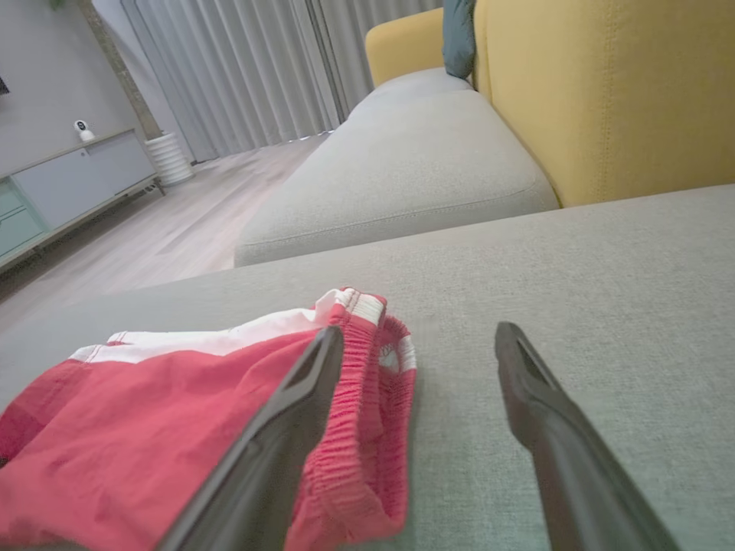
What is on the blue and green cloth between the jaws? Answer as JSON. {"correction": "The cloth by the jaws is red and white, not blue and green", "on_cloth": null}
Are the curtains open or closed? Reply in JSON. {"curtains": "closed"}
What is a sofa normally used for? It is used for sitting or lounging on.
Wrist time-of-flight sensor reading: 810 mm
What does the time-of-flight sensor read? The time-of-flight sensor reads 810 mm.
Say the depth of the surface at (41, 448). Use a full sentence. The surface at (41, 448) is at a depth of 23.5 cm.
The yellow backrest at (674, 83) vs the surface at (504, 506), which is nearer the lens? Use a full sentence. In this photo, of the yellow backrest at (674, 83) and the surface at (504, 506), the one closer to the camera is the surface at (504, 506).
